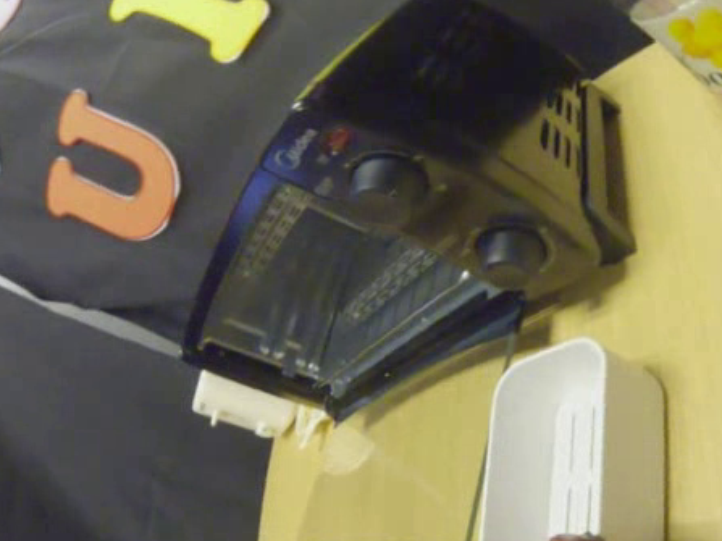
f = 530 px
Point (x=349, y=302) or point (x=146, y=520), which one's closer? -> point (x=349, y=302)
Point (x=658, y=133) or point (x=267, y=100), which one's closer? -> point (x=658, y=133)
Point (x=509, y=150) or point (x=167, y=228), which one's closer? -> point (x=509, y=150)
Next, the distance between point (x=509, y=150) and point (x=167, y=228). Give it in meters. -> 0.810
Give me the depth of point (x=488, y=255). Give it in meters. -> 0.256
